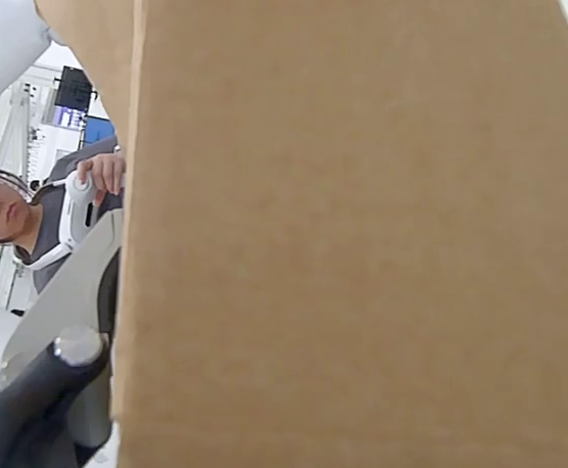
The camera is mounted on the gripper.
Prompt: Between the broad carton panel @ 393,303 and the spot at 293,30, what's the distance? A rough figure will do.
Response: Approximately 5 cm.

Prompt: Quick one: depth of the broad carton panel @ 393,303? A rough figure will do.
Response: Approximately 7 cm.

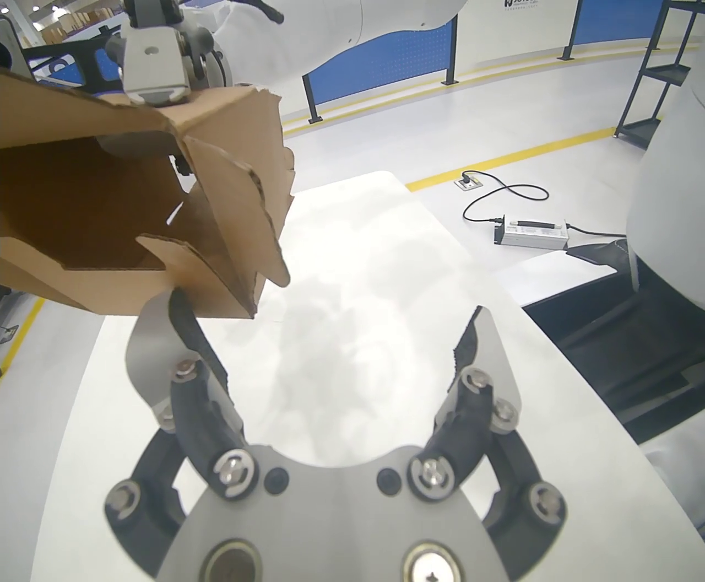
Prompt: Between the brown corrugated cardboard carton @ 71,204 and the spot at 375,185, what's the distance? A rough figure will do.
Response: Approximately 54 cm.

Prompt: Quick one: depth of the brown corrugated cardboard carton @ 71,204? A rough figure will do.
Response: Approximately 10 cm.

